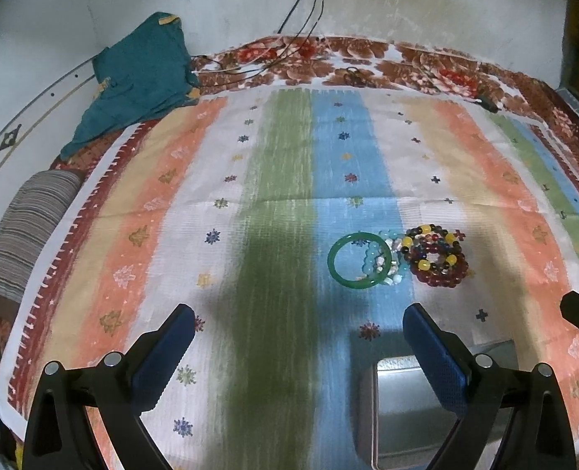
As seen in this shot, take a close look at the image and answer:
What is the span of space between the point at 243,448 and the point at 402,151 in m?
0.48

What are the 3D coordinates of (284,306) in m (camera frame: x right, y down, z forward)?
(-0.005, 0.075, 0.262)

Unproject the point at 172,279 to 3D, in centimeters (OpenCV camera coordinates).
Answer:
(-14.6, 5.4, 29.2)

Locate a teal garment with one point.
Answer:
[137,78]

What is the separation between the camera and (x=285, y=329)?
0.25 metres

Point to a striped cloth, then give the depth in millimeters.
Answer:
(278, 211), 342 millimeters

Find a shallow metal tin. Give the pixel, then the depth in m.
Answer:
[409,415], 0.178 m

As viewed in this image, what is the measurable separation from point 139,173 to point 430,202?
518 millimetres

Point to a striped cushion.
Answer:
(25, 232)

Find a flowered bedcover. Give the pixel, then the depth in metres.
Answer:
(378,66), 0.633 metres

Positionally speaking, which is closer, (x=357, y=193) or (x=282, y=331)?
(x=282, y=331)

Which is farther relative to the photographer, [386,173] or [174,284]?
[386,173]

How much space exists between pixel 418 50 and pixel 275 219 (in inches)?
33.11

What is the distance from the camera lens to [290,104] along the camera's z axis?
0.53 metres

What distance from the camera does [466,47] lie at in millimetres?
601

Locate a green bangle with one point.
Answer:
[358,261]

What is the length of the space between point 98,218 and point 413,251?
0.52 metres

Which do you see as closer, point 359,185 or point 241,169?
point 359,185

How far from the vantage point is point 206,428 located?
0.605 ft

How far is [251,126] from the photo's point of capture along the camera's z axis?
48.4 centimetres

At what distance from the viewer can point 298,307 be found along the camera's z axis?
262mm

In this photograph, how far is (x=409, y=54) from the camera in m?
0.63

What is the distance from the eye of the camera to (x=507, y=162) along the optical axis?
382 mm
